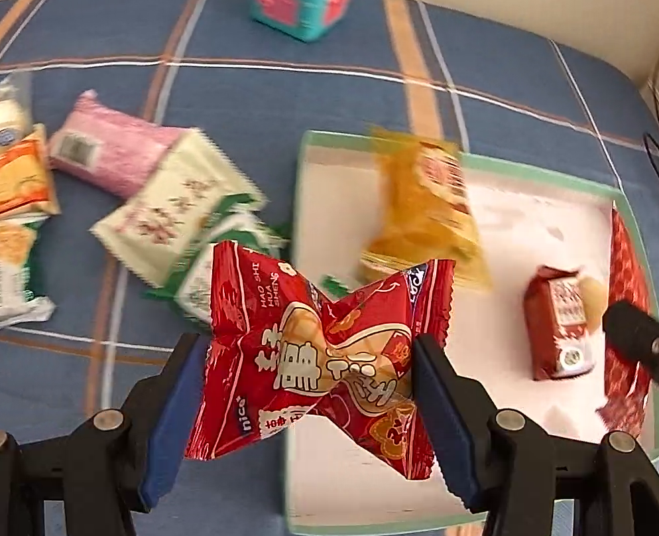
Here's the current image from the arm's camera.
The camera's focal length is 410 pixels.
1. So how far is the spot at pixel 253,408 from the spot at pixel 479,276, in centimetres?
I get 14.3cm.
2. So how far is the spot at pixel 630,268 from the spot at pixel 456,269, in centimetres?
I get 9.2cm.
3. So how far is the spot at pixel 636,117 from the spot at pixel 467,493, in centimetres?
I get 57.7cm.
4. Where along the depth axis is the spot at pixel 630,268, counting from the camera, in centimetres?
I'd say 15.6cm.
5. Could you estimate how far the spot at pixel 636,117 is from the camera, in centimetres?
It's about 41.2cm away.
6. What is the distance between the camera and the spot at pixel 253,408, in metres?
It's roughly 0.111m from the lens.
